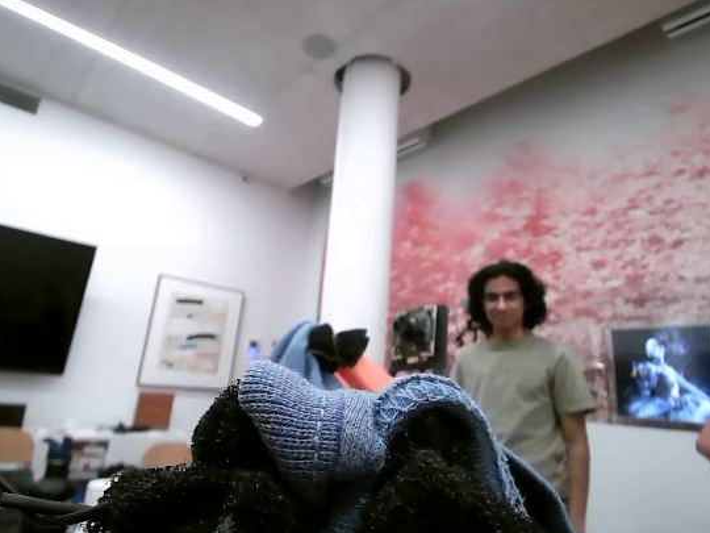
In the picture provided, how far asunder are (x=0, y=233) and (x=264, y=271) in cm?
165.4

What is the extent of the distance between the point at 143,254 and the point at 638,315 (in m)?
2.85

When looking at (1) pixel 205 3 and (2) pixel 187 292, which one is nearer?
(1) pixel 205 3

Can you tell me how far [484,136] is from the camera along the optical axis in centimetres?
248.5

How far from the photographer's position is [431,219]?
263.1 cm

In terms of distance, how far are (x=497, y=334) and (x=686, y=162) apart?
1.20 meters

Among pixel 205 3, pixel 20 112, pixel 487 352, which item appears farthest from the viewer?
pixel 20 112

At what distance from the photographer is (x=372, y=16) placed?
1.93m

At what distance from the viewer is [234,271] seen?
339.9 cm

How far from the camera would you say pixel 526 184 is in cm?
225.5

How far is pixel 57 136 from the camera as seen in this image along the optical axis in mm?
2837

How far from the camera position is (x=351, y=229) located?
1.97 m

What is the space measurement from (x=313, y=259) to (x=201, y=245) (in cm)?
88.5

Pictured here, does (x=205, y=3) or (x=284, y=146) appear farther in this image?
(x=284, y=146)

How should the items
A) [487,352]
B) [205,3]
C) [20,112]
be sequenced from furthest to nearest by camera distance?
[20,112] → [205,3] → [487,352]

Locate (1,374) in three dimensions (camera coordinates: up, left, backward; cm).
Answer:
(-61.9, 203.0, -261.0)

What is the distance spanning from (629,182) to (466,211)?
774 mm

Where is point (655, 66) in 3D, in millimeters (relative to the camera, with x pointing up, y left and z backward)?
(865, -1298, -1953)

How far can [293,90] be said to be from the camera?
2.48 metres

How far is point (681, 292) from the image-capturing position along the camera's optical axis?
1.75m

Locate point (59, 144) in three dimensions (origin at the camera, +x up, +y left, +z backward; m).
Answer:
(0.780, 1.882, -2.843)

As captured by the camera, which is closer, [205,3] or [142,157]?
[205,3]

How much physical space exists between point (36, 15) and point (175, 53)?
2.124ft
